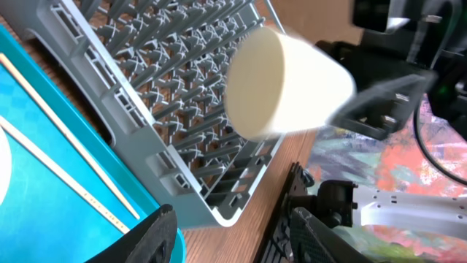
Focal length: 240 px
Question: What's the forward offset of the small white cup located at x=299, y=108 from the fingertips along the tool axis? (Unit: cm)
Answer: 7.7

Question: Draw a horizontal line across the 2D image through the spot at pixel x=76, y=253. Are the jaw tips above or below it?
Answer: above

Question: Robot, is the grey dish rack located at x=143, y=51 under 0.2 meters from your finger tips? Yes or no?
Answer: no

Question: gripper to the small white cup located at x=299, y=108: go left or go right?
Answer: right

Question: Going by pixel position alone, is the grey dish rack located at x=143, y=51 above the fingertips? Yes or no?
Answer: yes

